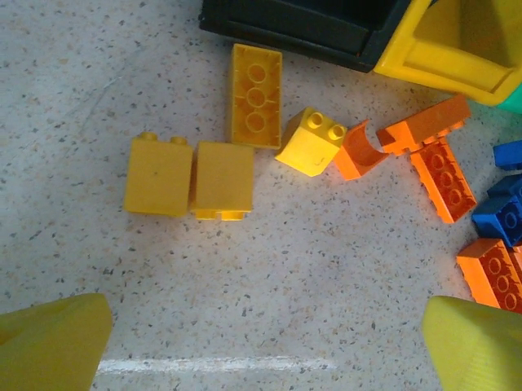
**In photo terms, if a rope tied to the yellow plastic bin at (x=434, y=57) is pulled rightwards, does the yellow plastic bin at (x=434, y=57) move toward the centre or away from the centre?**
Away from the centre

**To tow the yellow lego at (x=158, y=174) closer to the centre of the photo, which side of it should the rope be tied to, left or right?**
Right

